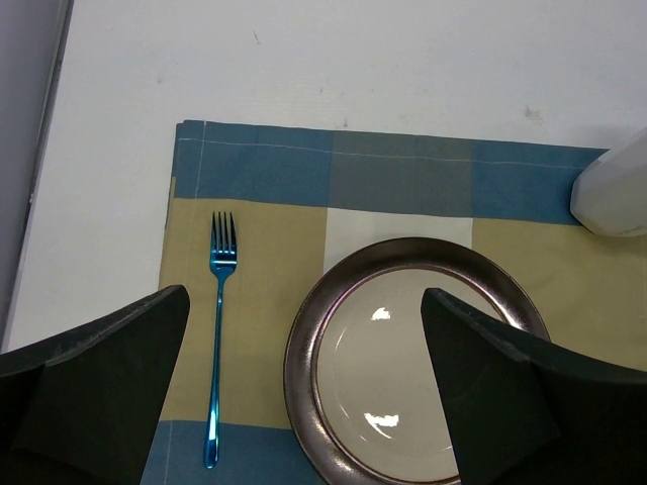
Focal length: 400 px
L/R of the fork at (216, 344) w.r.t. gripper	left
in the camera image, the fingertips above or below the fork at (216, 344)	above
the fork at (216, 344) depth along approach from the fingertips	2.7 in
